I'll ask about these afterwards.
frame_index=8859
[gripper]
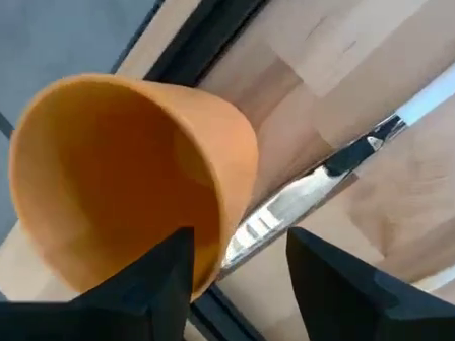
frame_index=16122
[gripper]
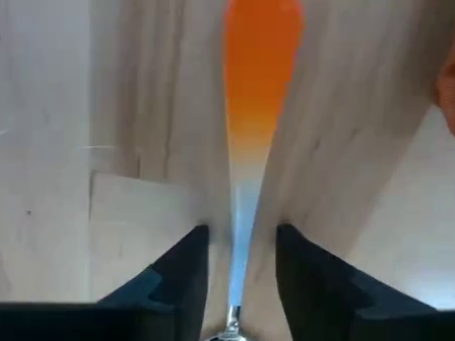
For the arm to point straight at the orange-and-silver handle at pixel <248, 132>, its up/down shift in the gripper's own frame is 4.1 centimeters up.
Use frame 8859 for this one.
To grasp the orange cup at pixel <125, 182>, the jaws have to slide left.
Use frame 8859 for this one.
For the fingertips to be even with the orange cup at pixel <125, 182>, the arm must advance 4.7 centimeters.
